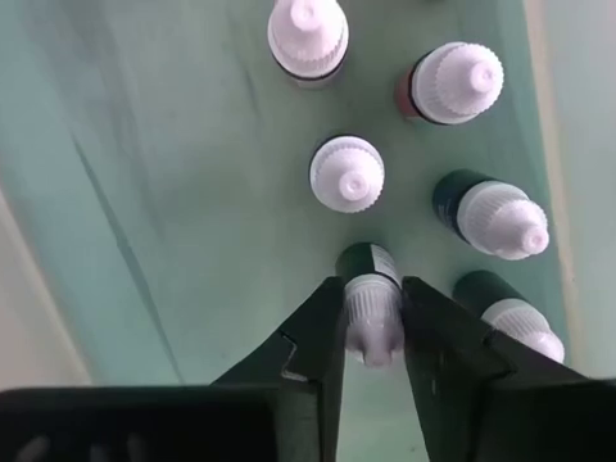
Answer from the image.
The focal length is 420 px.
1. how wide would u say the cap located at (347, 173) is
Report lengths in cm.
1.7
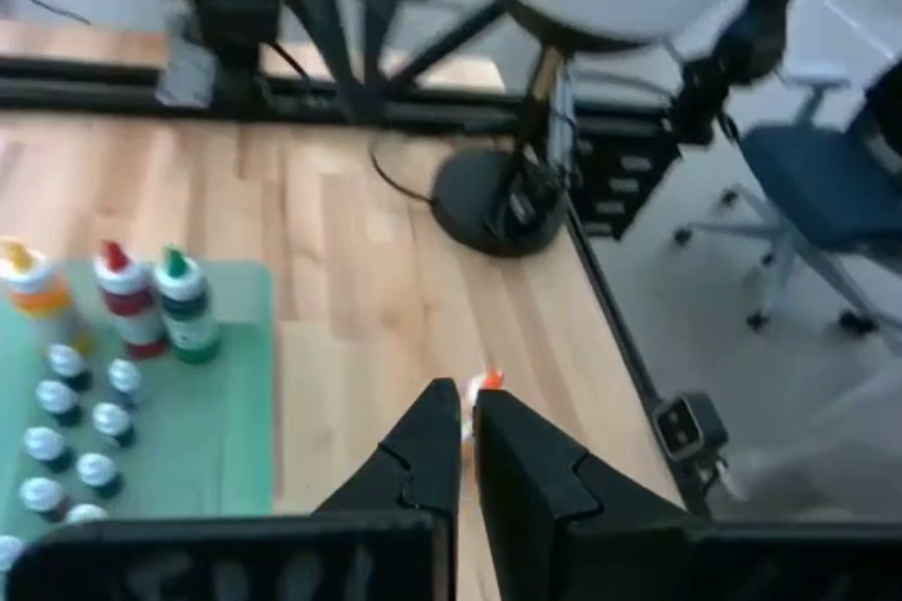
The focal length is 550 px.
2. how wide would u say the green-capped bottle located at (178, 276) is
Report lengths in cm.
3.2
